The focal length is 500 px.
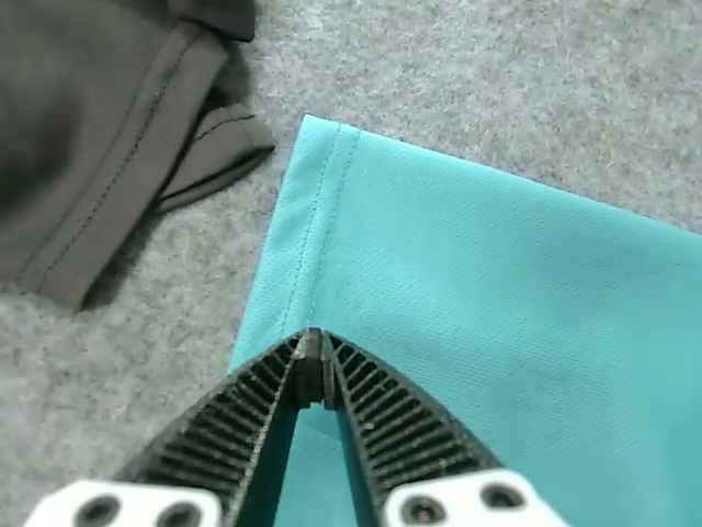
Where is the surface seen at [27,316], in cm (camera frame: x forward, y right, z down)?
(14.3, -8.9, 1.6)

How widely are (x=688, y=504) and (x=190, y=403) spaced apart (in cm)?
15.6

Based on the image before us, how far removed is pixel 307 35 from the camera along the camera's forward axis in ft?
0.57

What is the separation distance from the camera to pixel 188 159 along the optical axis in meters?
0.15

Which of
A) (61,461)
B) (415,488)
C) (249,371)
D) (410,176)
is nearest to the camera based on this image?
(415,488)

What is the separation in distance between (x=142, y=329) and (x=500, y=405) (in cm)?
10.9

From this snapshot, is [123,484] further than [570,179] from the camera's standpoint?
No

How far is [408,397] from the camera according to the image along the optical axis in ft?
0.32

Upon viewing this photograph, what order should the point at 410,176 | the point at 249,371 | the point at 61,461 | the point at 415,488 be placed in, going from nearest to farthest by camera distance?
1. the point at 415,488
2. the point at 249,371
3. the point at 61,461
4. the point at 410,176

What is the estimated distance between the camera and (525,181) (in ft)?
0.55

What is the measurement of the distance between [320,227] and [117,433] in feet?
0.27

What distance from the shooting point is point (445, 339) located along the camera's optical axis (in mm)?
153

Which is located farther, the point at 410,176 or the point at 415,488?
the point at 410,176

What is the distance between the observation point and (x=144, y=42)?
0.14 m

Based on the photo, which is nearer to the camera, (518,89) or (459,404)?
(459,404)

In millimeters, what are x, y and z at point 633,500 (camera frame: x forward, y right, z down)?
(152, 89, 73)

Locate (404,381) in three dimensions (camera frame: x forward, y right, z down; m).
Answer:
(0.102, 0.013, 0.025)

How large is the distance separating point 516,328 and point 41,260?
0.14 m

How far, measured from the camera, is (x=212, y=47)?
151mm

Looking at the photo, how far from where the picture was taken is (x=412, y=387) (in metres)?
0.10

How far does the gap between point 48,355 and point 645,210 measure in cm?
19.7

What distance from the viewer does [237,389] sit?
0.336 feet

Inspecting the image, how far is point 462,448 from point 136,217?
0.357ft
